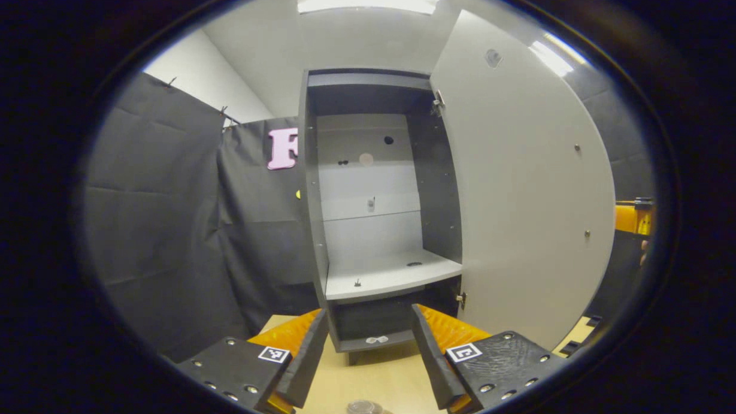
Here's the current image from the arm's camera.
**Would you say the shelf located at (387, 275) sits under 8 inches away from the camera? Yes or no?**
no

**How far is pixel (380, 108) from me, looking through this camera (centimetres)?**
That's 64.3 centimetres.

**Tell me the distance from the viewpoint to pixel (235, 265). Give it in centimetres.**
Approximately 82.9 centimetres.

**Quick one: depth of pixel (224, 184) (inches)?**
Depth: 34.8 inches.

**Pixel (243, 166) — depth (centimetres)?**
Maybe 96.3 centimetres.

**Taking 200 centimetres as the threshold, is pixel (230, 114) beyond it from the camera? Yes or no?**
no

